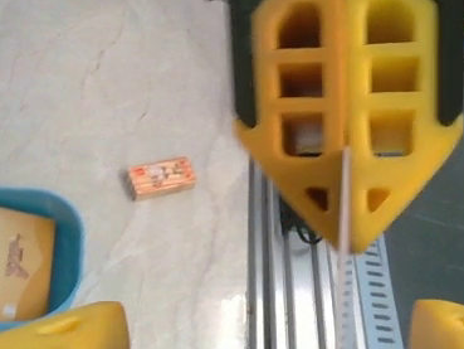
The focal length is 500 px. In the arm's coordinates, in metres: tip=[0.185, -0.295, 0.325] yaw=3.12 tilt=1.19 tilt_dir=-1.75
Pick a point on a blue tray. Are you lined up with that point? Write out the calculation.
Blue tray: at (47, 203)
Going straight down, the gripper lands: below the picture
Gap right in the picture ≈ -0.075 m
Gap up in the picture ≈ 0.176 m
Picture right, in the arm's axes = (cos(yaw), sin(yaw)) = (cos(3.12), sin(3.12)) = (-1.000, 0.022)
Picture up, in the arm's axes = (-sin(yaw), cos(yaw)) = (-0.022, -1.000)
Move = gap right × picture right + gap up × picture up = -0.075 × (-1.000, 0.022) + 0.176 × (-0.022, -1.000) = (0.071, -0.178) m
New position = tip + move = (0.185, -0.295) + (0.071, -0.178) = (0.256, -0.473) m
Length of the move = √(0.071² + (-0.178)²) = 0.192 m
Lined up (within 0.02 m)? 0.192 ≥ 0.02, so no
